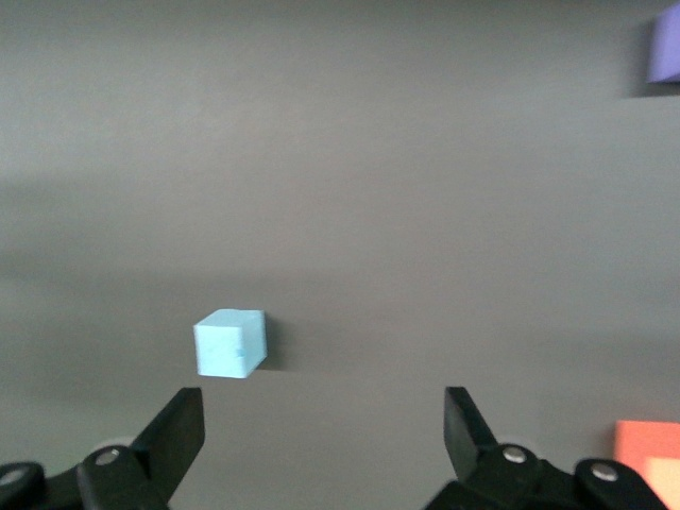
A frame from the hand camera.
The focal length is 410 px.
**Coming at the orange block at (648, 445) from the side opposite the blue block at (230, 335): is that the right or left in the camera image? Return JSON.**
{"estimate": "right"}

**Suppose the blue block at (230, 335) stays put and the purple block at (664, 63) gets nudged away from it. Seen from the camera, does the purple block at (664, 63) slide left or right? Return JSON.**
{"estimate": "right"}

